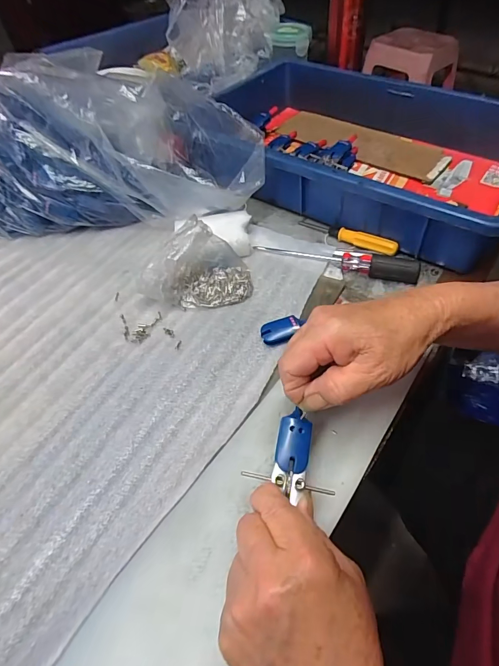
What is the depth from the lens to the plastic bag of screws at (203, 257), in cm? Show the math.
Edge pixels: (173, 233), (248, 298)
Physical span across the line of sight ≈ 9.6 cm
Apparent span = √((248 - 173)² + (298 - 233)²) = 99 px
Focal length ≈ 380 px
Distance from the camera = focal length · physical span / apparent span = 380 · 9.6 / 99 = 36.8 cm
